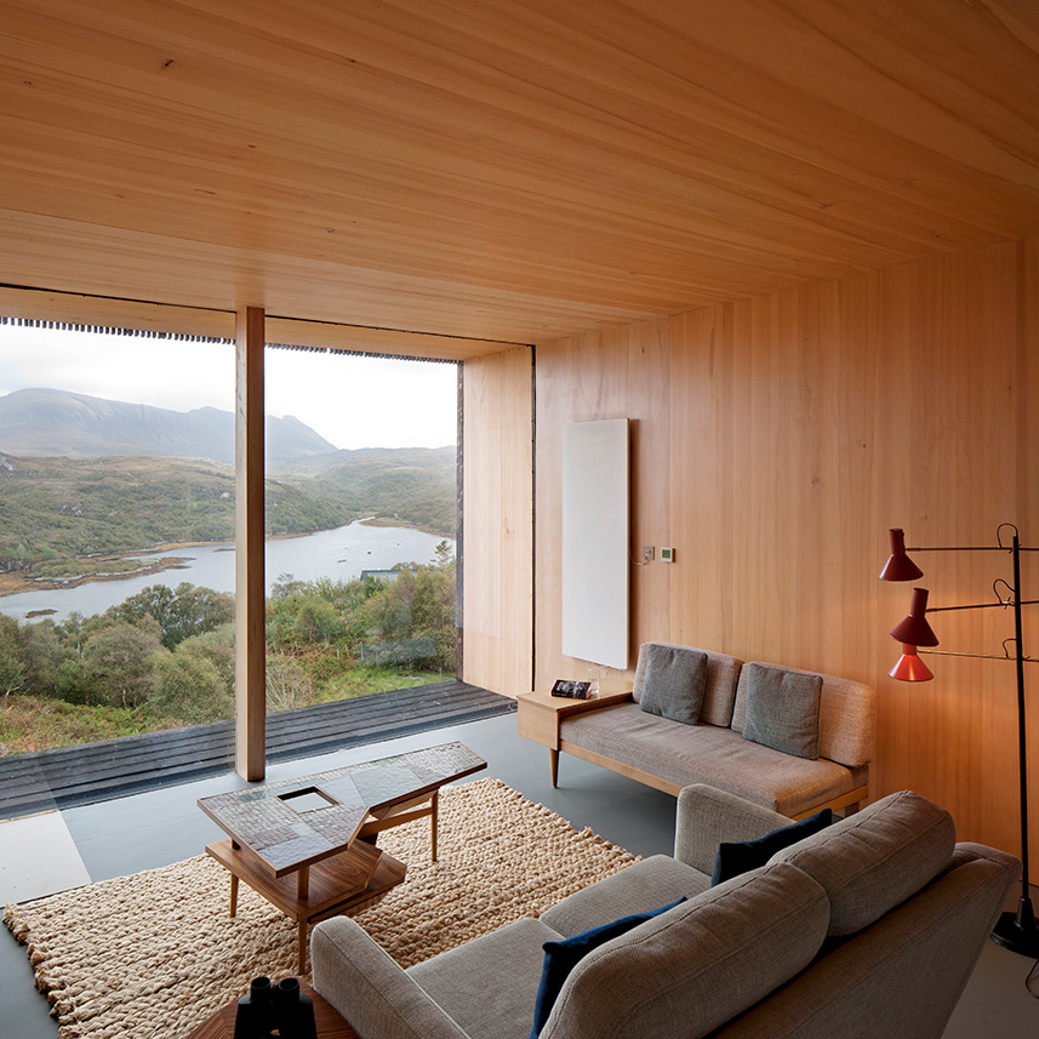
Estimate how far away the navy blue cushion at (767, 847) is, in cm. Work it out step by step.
Endpoints: (713, 865), (832, 816)
True span ≈ 32.6 cm
Span in the image = √((832 − 713)² + (865 − 816)²) = 129 px
Focal length ≈ 790 px
Distance from the camera = focal length × true span ÷ span in the image = 790 × 32.6 ÷ 129 = 199.6 cm
